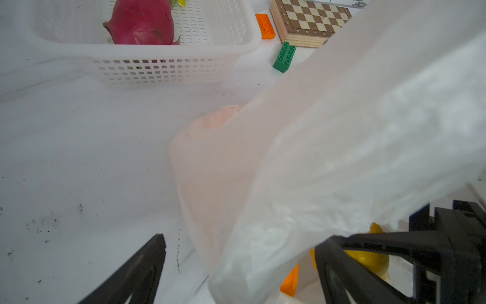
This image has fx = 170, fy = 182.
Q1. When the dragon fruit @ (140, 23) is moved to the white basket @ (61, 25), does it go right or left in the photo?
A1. left

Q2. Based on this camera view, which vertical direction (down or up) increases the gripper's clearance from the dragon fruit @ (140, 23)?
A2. down

